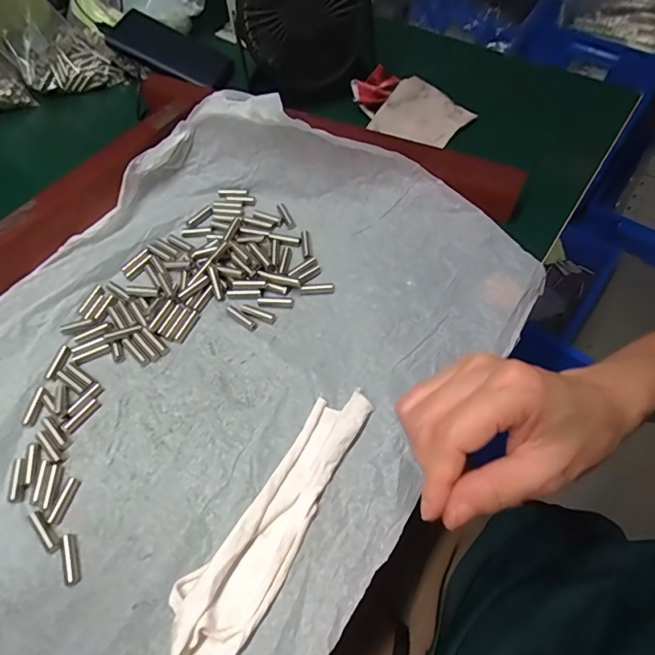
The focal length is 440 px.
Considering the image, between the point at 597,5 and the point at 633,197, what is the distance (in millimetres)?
500

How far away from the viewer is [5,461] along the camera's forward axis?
1.009ft

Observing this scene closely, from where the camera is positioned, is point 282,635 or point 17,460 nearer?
point 282,635

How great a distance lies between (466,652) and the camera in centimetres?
33.1

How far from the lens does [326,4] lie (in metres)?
0.42

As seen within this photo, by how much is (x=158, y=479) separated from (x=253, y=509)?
0.07 meters

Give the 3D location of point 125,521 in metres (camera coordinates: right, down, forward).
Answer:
(-0.129, 0.124, 0.283)

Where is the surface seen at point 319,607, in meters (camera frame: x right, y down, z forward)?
(-0.004, 0.159, 0.252)

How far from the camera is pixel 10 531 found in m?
0.28

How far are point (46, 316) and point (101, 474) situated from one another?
0.466ft

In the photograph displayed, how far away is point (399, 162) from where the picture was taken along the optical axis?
38.2cm

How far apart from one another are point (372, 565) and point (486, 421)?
13.2 cm

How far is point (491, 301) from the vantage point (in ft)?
1.15

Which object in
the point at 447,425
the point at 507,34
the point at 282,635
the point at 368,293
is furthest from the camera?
the point at 507,34

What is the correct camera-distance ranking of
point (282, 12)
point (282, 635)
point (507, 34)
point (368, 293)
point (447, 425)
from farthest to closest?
point (507, 34), point (282, 12), point (368, 293), point (282, 635), point (447, 425)

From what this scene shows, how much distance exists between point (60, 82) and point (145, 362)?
38.4 centimetres

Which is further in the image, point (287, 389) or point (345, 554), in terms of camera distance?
point (287, 389)

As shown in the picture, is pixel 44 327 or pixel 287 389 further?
pixel 44 327

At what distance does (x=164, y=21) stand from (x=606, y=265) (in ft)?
4.12

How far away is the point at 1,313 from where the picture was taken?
36.7 cm

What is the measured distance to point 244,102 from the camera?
380mm

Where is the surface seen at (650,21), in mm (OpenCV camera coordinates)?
(727, -689, 999)

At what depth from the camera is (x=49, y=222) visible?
382 millimetres
